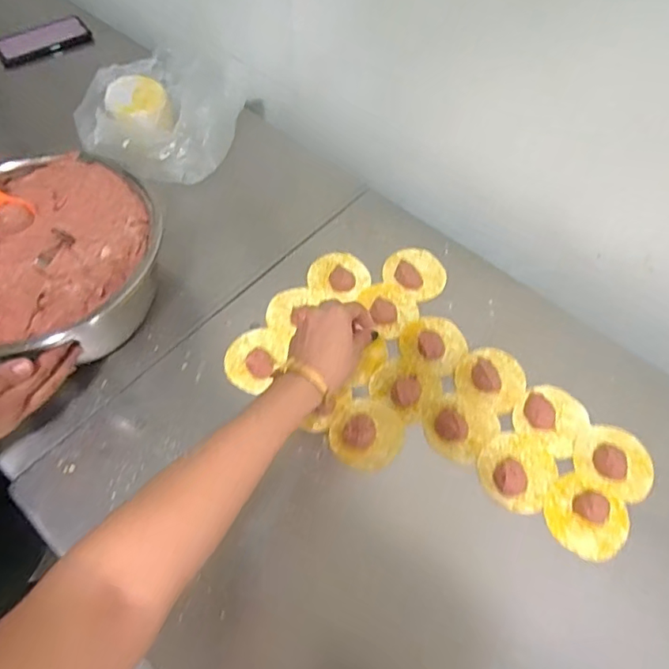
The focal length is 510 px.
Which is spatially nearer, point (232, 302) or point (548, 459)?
point (548, 459)

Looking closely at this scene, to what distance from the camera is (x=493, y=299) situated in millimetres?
668

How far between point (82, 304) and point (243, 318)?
18.2 centimetres

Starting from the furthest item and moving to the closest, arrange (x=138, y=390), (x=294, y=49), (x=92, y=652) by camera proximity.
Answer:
(x=294, y=49) → (x=138, y=390) → (x=92, y=652)

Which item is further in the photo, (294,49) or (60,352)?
(294,49)

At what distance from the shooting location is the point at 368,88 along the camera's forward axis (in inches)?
29.86

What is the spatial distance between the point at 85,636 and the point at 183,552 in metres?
0.072

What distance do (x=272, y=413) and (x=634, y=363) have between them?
0.477 metres

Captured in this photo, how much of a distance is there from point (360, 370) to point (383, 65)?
0.446 metres

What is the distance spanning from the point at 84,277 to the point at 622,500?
633 millimetres

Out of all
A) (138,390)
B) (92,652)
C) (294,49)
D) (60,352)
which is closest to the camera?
(92,652)

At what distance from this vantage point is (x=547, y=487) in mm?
544

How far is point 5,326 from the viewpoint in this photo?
575mm

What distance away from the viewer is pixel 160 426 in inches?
22.97

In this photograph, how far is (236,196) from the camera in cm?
78.7

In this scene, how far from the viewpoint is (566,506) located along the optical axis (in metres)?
0.532

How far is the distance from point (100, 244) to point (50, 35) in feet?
1.977

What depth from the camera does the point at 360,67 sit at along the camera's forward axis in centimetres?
75.3

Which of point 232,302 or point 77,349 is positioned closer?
point 77,349

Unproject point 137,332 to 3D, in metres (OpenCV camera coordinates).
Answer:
(-0.245, -0.002, 0.637)

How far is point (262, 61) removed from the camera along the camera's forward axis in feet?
2.590

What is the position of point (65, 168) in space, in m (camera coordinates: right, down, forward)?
(-0.327, -0.201, 0.629)

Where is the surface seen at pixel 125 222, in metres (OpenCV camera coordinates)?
(-0.244, -0.130, 0.601)
